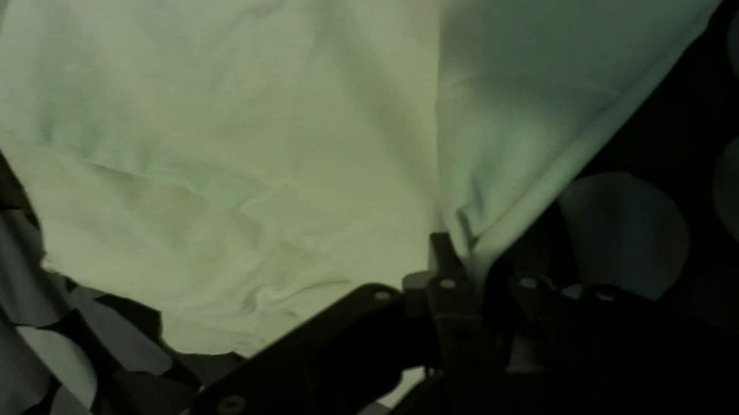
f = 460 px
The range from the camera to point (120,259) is 0.29 metres.
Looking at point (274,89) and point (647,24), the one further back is point (274,89).
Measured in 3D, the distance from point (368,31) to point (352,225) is 0.10 metres.
